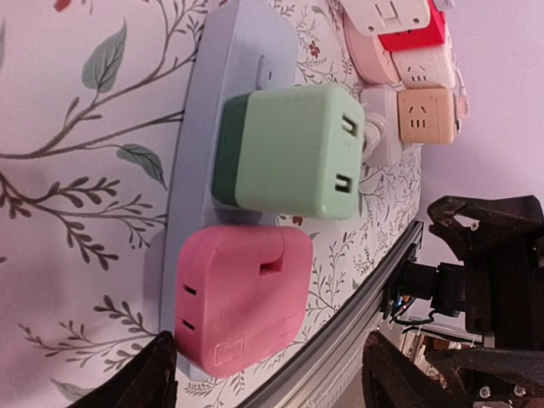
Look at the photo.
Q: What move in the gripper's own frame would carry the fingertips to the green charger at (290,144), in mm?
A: The fingertips will meet the green charger at (290,144) after a gripper-frame move of 6mm to the right, 66mm up and 21mm forward.
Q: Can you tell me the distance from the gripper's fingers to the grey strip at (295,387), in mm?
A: I estimate 187mm.
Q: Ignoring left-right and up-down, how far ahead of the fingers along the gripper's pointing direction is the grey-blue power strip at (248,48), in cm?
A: Still 6.3cm.
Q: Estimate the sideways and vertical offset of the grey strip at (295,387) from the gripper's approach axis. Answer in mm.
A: Aligning the claw with the grey strip at (295,387) in the tool frame takes 24mm to the right and 169mm down.
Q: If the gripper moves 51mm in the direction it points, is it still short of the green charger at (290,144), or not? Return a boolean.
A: false
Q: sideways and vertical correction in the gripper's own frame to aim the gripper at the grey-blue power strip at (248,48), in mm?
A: Move the gripper 9mm to the left and 98mm up.
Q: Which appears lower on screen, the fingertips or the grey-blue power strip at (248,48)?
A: The fingertips are lower in the image.
